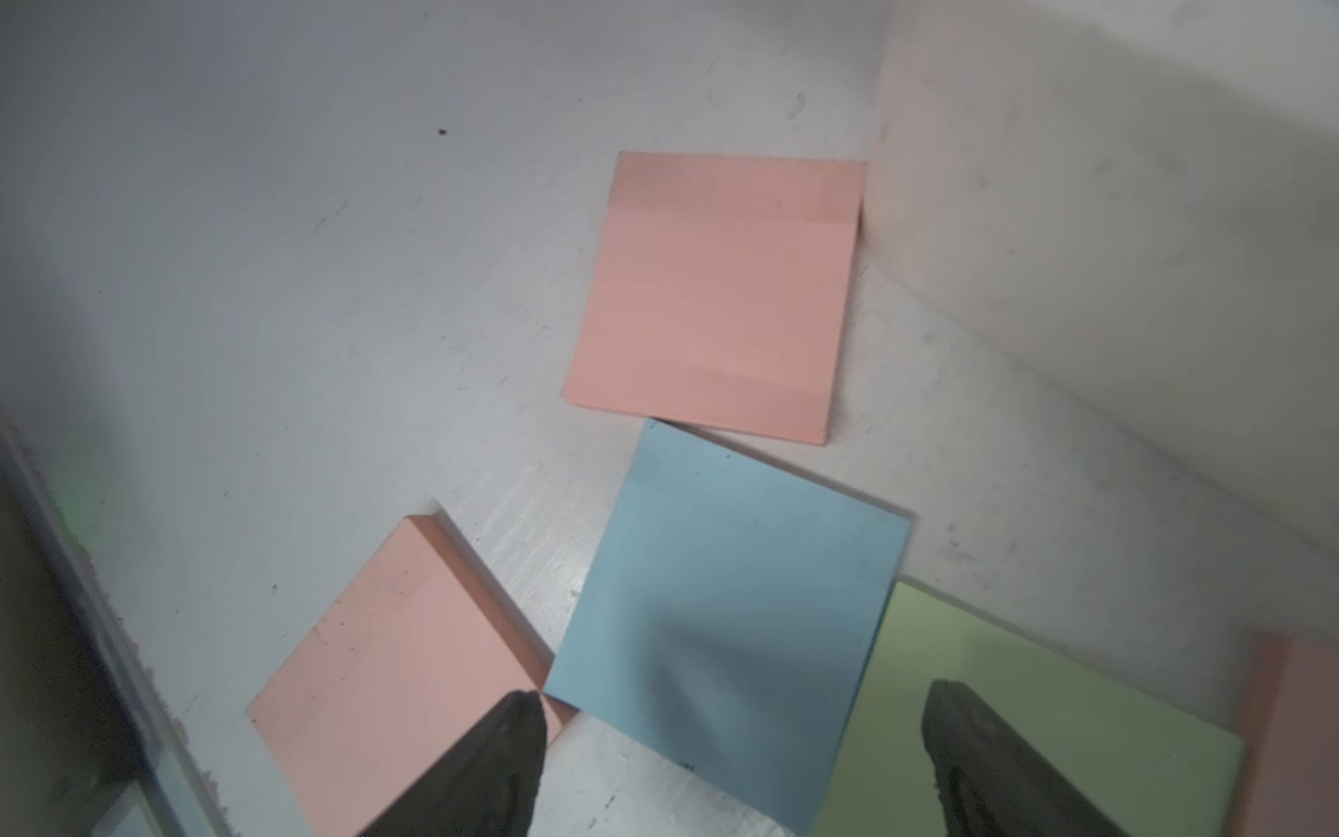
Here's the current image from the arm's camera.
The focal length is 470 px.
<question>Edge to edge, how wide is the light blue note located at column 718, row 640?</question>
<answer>76 mm</answer>
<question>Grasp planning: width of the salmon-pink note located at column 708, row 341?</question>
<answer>77 mm</answer>
